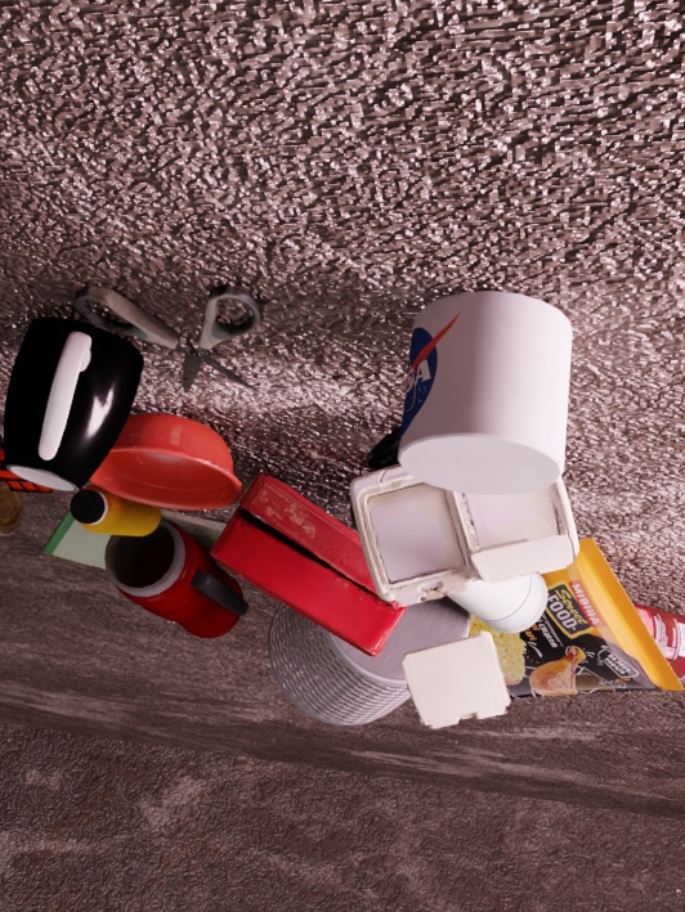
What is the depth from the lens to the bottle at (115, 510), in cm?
103.5
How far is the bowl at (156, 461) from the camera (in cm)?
94.1
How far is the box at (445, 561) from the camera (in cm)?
78.2
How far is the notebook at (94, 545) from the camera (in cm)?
125.6
